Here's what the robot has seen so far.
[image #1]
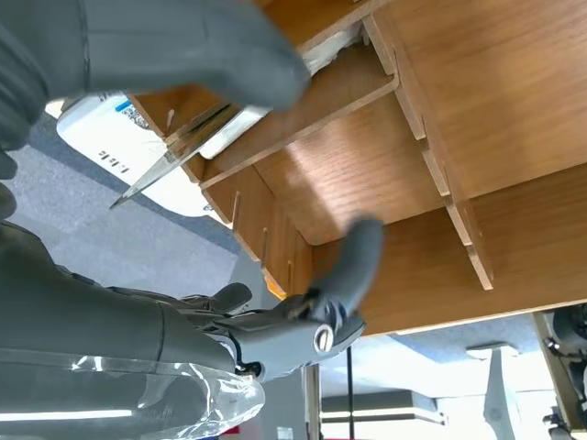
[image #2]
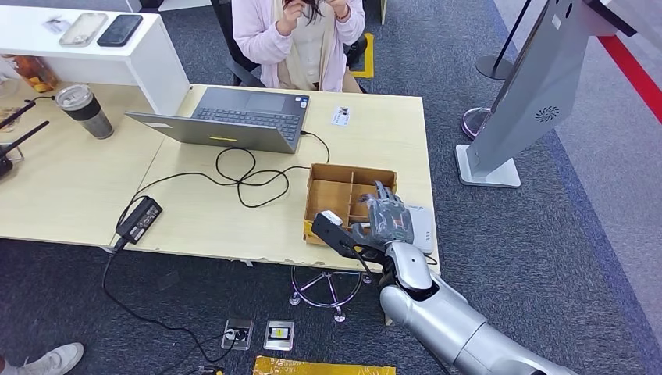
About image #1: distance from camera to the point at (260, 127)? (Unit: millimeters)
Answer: roughly 168 millimetres
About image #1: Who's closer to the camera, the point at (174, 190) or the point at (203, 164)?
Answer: the point at (203, 164)
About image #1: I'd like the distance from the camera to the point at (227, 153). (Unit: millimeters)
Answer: roughly 177 millimetres
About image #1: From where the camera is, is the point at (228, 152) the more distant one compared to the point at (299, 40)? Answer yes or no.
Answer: yes
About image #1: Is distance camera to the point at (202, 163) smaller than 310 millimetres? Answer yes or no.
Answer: yes
